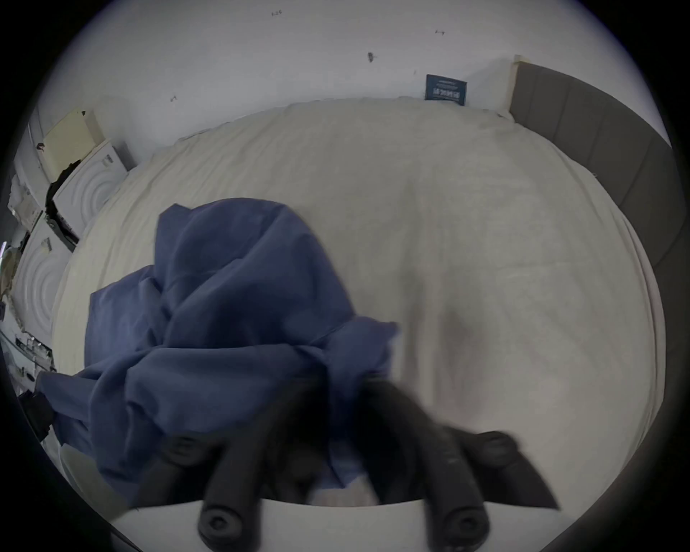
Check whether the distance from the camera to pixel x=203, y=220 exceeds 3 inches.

Yes.

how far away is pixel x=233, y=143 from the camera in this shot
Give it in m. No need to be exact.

Approx. 0.35 meters.

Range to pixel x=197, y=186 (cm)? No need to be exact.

Approx. 25 centimeters.

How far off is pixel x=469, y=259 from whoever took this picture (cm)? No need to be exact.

Approx. 14 centimeters.

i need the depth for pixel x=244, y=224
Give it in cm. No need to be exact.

Approx. 17 centimeters.

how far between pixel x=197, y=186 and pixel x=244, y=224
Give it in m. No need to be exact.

Approx. 0.20 meters.

